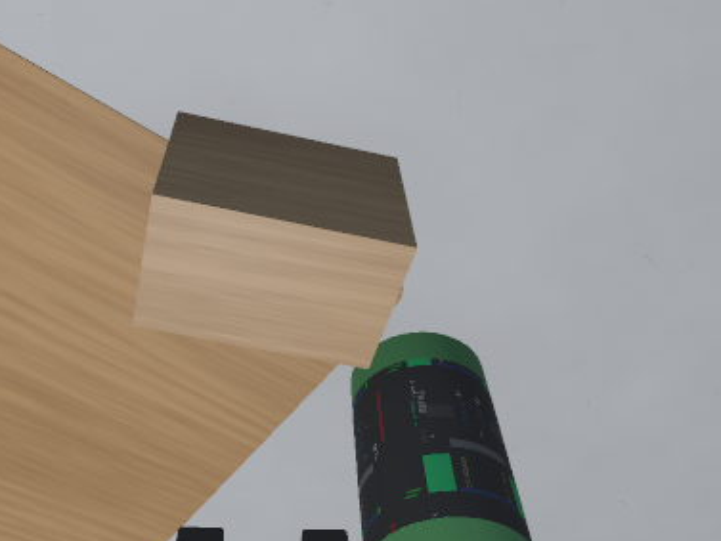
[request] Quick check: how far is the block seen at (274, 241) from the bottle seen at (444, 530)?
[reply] 0.099 metres
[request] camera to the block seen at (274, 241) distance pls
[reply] 0.208 metres
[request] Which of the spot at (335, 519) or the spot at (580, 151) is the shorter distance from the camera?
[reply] the spot at (580, 151)
